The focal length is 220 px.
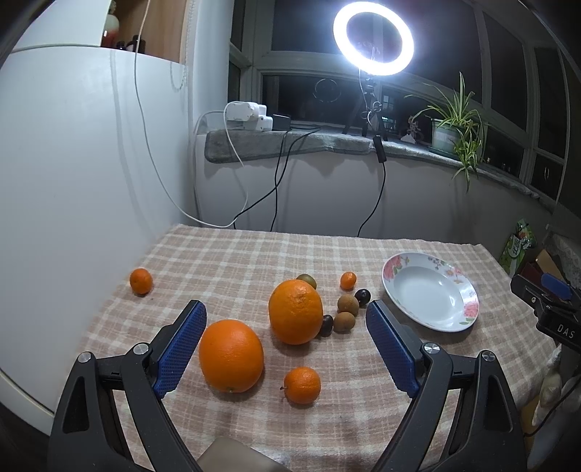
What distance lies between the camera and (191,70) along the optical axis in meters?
0.41

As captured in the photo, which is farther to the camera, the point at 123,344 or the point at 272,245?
the point at 272,245

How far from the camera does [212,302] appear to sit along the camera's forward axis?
11.39 inches

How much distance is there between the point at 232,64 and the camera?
825 mm

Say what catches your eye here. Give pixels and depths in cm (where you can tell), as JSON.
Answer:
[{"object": "white cabinet", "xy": [73, 182]}, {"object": "flowered white plate", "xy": [467, 312], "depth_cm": 23.9}]

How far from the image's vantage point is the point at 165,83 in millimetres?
335

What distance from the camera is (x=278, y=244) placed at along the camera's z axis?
421 millimetres

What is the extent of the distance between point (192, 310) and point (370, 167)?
0.55 metres

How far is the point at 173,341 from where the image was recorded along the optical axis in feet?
0.25

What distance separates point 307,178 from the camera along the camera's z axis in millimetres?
560

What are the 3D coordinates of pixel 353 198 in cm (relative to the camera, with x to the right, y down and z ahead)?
(18.1, -11.5, 57.8)

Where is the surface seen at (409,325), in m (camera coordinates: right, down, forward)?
(0.172, 0.117, 0.262)

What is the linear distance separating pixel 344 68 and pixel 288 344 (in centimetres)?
132.8

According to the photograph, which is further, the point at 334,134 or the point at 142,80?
the point at 334,134

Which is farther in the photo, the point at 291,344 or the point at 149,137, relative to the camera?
the point at 149,137

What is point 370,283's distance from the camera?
0.34 meters

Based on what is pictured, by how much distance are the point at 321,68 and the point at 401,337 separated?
1335 millimetres

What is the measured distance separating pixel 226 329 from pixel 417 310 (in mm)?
263
